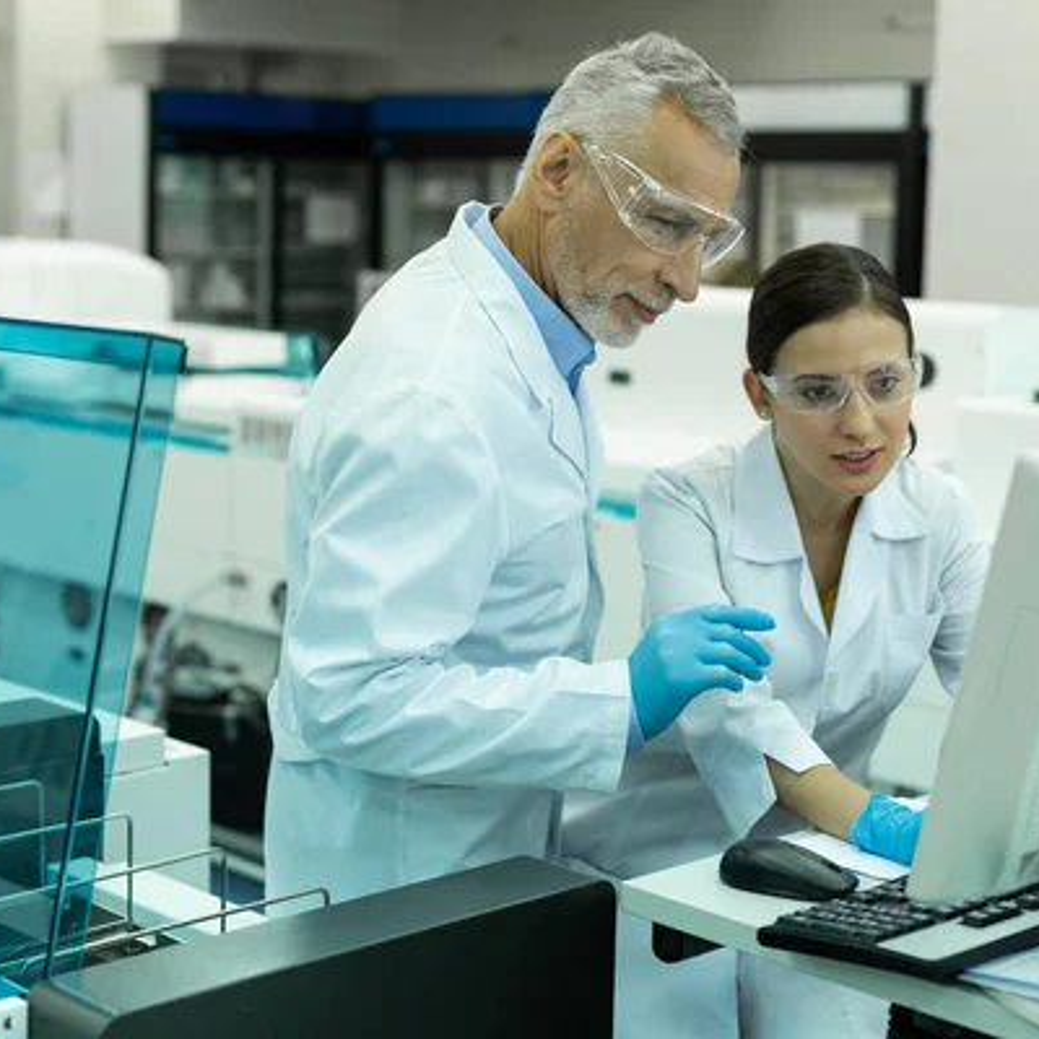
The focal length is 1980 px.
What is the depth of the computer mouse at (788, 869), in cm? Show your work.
Edges: (721, 858), (858, 882)
Real span ≈ 11.2 cm
Span in pixels = √((858 − 721)² + (882 − 858)²) = 139 px
Distance = focal length × real span / span in pixels = 1980 × 11.2 / 139 = 159.5 cm
